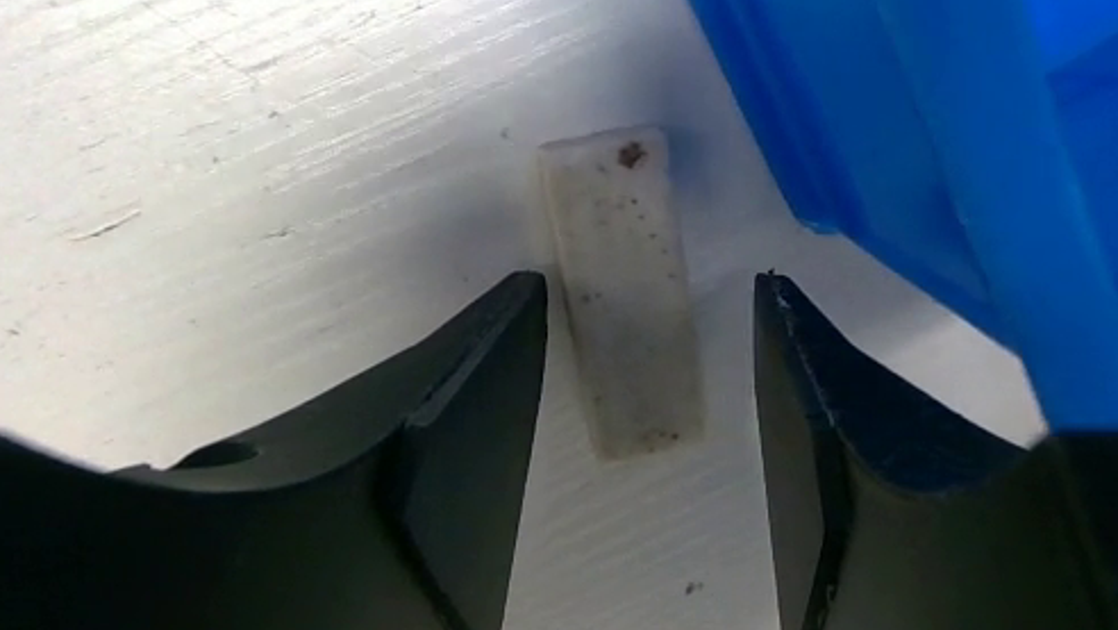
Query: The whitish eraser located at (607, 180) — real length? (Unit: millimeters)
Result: about 54 millimeters
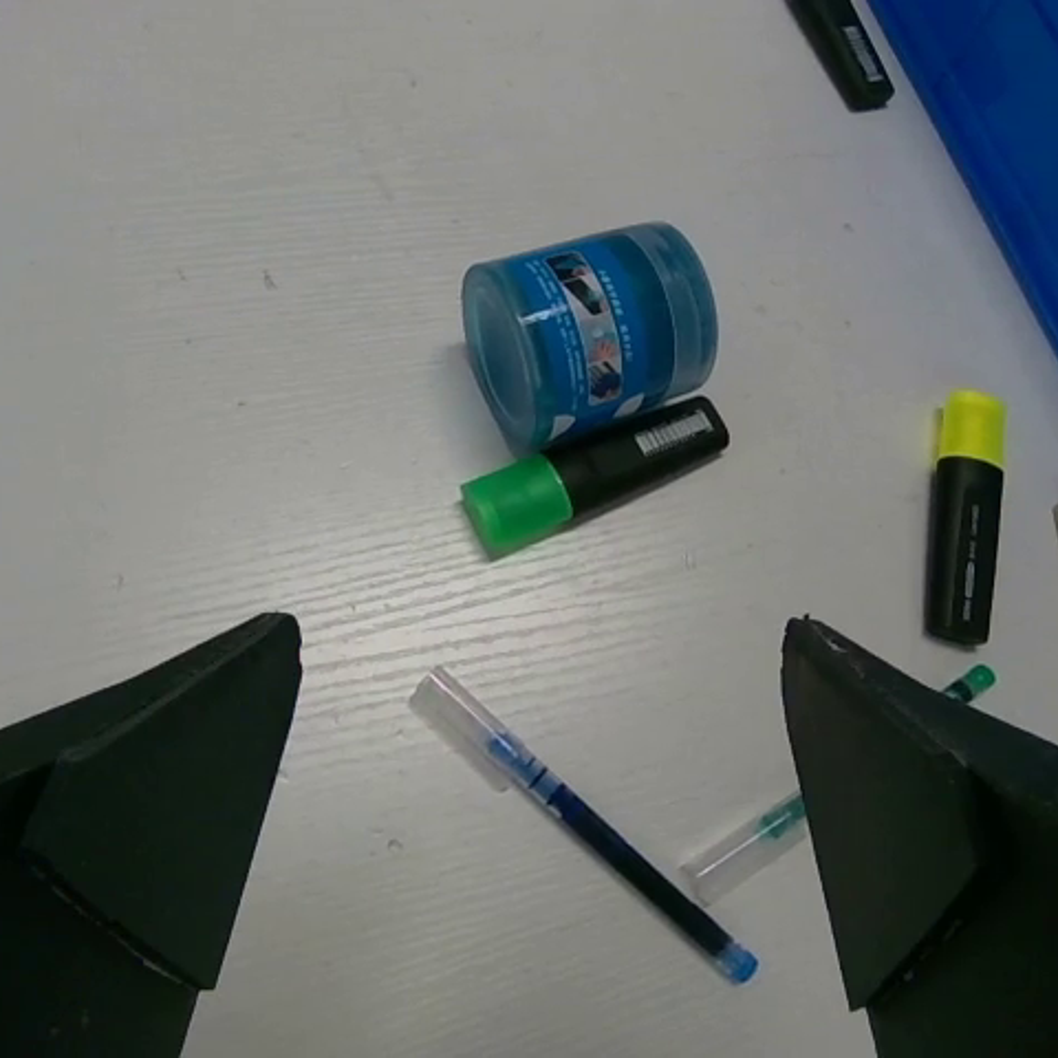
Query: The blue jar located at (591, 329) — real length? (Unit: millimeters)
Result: about 85 millimeters
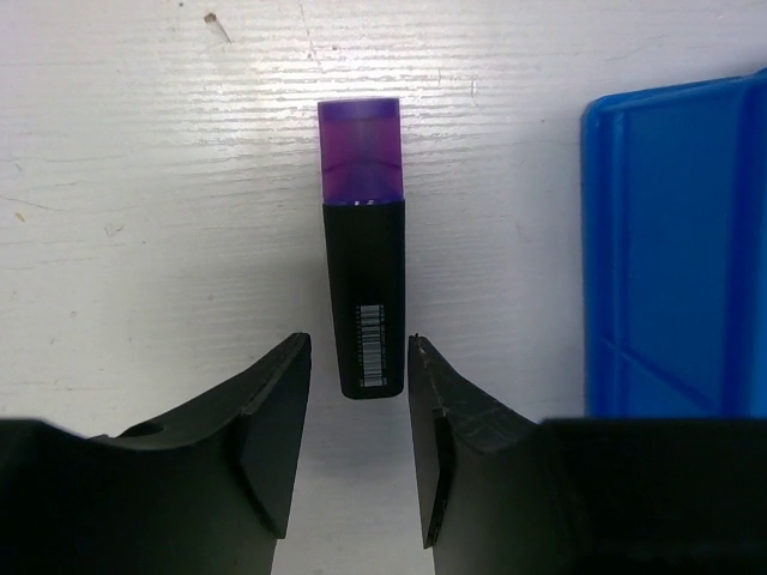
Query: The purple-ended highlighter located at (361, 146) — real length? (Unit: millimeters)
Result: about 103 millimeters
